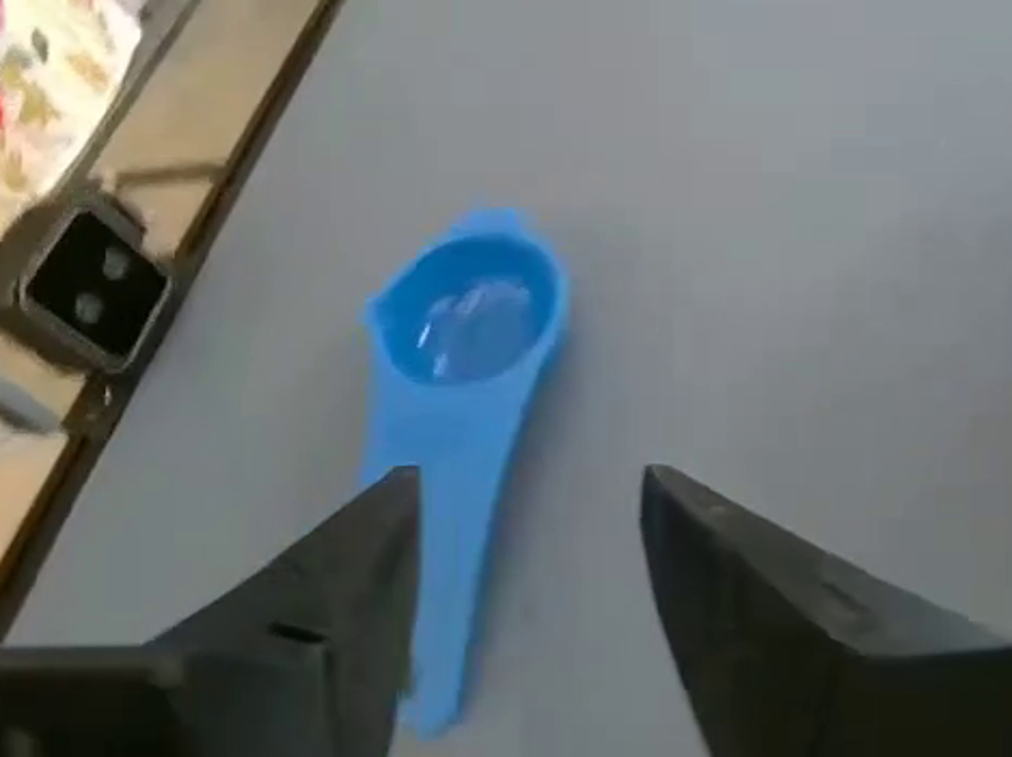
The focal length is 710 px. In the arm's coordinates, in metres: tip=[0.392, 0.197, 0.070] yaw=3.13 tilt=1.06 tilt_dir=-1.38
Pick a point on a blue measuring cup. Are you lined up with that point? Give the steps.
Blue measuring cup: at (469, 313)
Where the gripper would land, going straight down: (630, 657)
Error right in the image ~ -0.032 m
Error up in the image ~ 0.099 m
Image right, in the arm's axes = (cos(yaw), sin(yaw)) = (cos(3.13), sin(3.13)) = (-1.000, 0.012)
Image up, in the arm's axes = (-sin(yaw), cos(yaw)) = (-0.012, -1.000)
Move = error right * image right + error up * image up = -0.032 * (-1.000, 0.012) + 0.099 * (-0.012, -1.000) = (0.031, -0.099) m
Goal = tip + move = (0.392, 0.197) + (0.031, -0.099) = (0.423, 0.098) m
Distance to move = sqrt(0.031**2 + (-0.099)**2) = 0.104 m
Lined up (within 0.02 m)? 0.104 >= 0.02, so no
